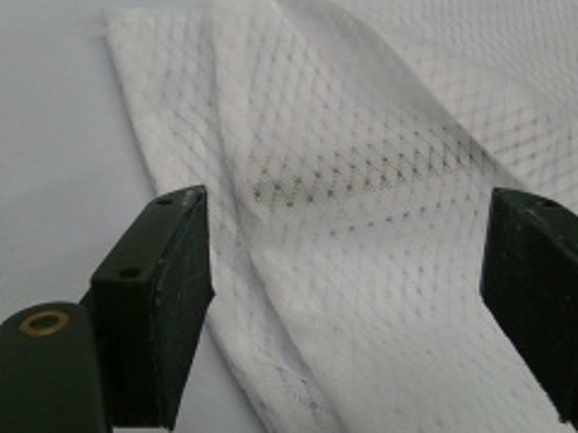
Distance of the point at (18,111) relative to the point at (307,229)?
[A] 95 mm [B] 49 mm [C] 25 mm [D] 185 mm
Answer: A
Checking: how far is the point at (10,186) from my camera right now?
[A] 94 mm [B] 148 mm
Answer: B
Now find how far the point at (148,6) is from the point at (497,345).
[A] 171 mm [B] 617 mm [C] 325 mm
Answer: A
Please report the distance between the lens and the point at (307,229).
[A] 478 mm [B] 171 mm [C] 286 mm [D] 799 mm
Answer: B
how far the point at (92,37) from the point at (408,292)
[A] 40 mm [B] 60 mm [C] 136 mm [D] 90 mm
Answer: C
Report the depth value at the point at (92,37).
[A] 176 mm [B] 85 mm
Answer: A
